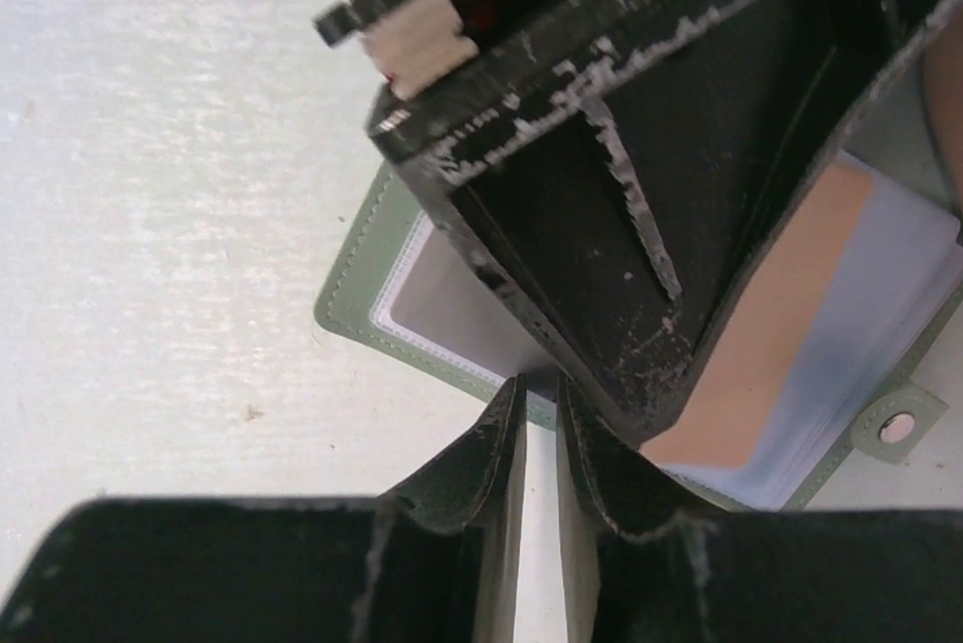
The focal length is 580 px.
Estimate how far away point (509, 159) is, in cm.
7.9
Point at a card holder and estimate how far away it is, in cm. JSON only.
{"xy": [415, 303], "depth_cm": 14.9}
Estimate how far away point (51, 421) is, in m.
0.15
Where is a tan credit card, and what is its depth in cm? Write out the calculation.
Pixel: (779, 317)
Opposite edges: (688, 463), (871, 180)
Size in the image = sqrt((871 - 688)^2 + (463 - 180)^2) = 337 px
Physical size ≈ 8.7 cm
Depth = focal length * physical size / size in the image = 580 * 8.7 / 337 = 15.0 cm
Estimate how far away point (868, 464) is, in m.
0.18
